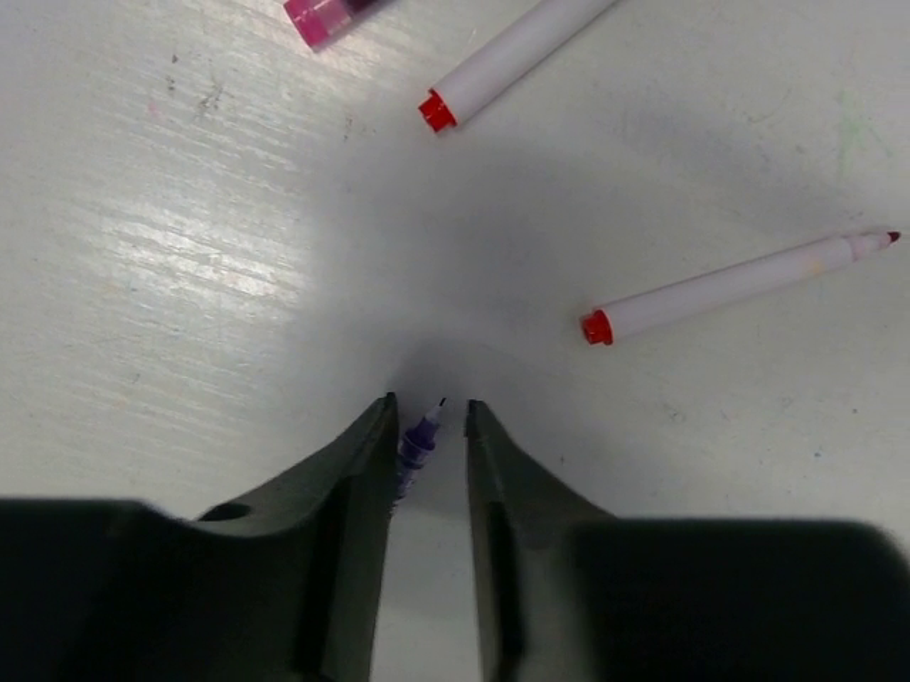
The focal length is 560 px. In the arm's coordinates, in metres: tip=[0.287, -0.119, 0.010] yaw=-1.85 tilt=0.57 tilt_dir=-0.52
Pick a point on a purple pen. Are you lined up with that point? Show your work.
Purple pen: at (418, 444)
Spot straight below the gripper: (429, 405)
Error right in the image ≈ -0.003 m
Error up in the image ≈ -0.010 m
Image right, in the arm's axes = (cos(yaw), sin(yaw)) = (cos(-1.85), sin(-1.85)) = (-0.276, -0.961)
Image up, in the arm's axes = (-sin(yaw), cos(yaw)) = (0.961, -0.276)
Move = error right × image right + error up × image up = -0.003 × (-0.276, -0.961) + (-0.010) × (0.961, -0.276) = (-0.009, 0.006) m
Target = tip + move = (0.287, -0.119) + (-0.009, 0.006) = (0.278, -0.113) m
Distance to move = √((-0.009)² + 0.006²) = 0.011 m
Lined up (within 0.02 m)? 0.011 < 0.02, so yes
